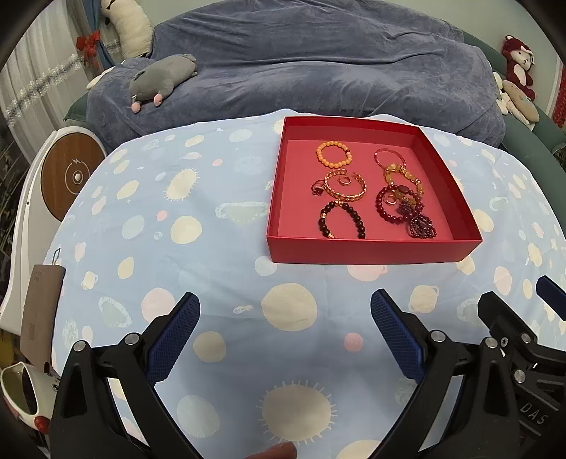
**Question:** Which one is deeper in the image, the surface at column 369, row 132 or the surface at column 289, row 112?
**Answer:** surface at column 289, row 112

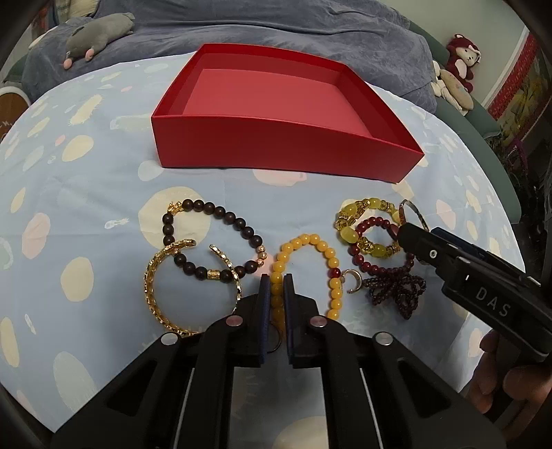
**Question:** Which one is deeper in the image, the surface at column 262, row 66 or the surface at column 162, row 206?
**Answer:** surface at column 262, row 66

